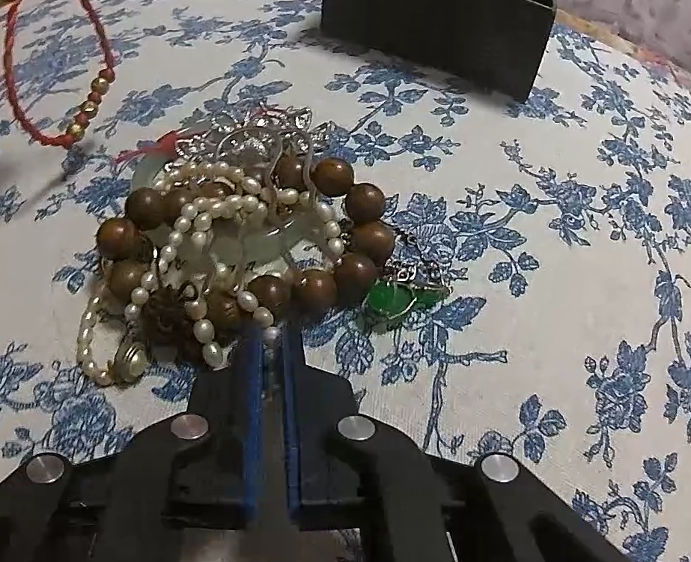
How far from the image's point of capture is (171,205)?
0.431 ft

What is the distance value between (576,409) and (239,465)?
108mm

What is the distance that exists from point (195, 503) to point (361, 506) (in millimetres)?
27

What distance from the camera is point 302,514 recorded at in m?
0.07

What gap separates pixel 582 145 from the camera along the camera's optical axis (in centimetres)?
21.3

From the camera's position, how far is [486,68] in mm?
222

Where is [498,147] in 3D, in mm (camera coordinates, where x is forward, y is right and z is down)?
(201, 73, -59)

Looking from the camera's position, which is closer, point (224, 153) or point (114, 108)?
point (224, 153)

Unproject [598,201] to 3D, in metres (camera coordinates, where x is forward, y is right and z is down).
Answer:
(0.189, 0.119, -0.032)

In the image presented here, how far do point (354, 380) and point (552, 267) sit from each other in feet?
0.29

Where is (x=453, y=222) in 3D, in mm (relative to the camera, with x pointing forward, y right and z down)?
(170, 41, -21)

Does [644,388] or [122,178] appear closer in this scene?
[644,388]

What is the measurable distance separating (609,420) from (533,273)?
6.0 cm

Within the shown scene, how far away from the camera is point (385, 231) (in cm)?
14.1

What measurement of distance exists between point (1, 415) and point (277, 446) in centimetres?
8.2

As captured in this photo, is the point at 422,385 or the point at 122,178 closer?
the point at 422,385

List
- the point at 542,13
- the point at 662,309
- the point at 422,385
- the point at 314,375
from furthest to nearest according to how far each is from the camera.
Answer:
1. the point at 542,13
2. the point at 662,309
3. the point at 422,385
4. the point at 314,375

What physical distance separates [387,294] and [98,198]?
11.2cm

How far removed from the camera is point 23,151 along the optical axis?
0.540 ft

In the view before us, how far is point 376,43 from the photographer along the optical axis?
0.24 metres

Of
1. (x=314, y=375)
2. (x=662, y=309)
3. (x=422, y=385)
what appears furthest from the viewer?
(x=662, y=309)

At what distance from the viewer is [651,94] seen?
0.27 meters

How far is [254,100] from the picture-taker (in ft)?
0.66
